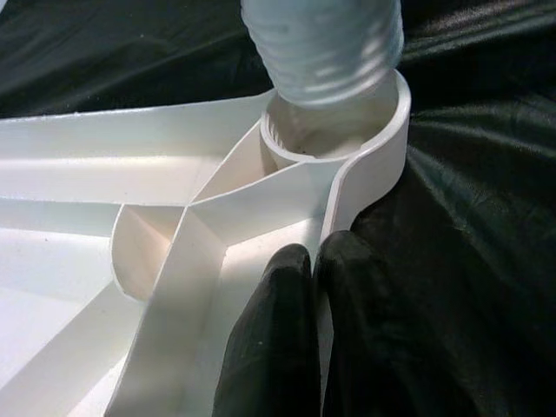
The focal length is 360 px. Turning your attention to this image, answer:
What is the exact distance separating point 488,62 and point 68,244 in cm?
23.5

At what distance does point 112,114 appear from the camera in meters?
0.21

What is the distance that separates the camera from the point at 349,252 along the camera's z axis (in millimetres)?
81

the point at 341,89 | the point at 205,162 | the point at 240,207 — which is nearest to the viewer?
the point at 341,89

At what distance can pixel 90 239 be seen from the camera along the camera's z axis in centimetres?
19.7

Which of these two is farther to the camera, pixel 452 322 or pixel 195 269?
pixel 195 269

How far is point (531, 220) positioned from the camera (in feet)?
0.39

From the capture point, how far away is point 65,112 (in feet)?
0.86

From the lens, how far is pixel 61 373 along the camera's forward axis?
138mm

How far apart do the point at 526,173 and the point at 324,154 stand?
7.9cm

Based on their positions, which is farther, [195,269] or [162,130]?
[162,130]

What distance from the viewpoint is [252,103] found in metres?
0.18

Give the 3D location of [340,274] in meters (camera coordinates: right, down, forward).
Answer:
(0.013, 0.014, 0.075)

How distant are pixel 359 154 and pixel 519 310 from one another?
0.07 metres

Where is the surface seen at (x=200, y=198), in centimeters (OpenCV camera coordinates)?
(-3.5, -0.5, 15.2)

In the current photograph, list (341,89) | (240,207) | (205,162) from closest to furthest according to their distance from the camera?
(341,89) < (240,207) < (205,162)

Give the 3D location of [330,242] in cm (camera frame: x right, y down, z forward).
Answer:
(1.3, 0.9, 9.3)

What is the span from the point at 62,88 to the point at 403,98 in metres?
0.28

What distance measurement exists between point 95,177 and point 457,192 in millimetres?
216

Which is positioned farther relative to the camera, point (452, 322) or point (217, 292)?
point (217, 292)

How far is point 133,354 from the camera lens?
0.401 feet

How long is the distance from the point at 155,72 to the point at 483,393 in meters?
0.25

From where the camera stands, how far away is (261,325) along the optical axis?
0.210 ft
